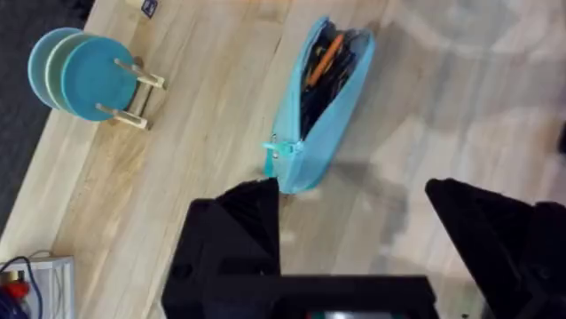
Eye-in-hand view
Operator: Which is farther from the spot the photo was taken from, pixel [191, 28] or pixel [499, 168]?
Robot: pixel [191, 28]
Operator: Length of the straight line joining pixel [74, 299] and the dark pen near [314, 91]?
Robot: roughly 18 inches
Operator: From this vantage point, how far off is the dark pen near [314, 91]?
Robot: roughly 17 inches
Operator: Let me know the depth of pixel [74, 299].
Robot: roughly 19 inches
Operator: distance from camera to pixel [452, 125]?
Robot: roughly 18 inches
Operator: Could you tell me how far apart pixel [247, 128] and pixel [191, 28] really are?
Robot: roughly 7 inches
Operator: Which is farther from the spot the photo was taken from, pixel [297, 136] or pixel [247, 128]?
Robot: pixel [247, 128]
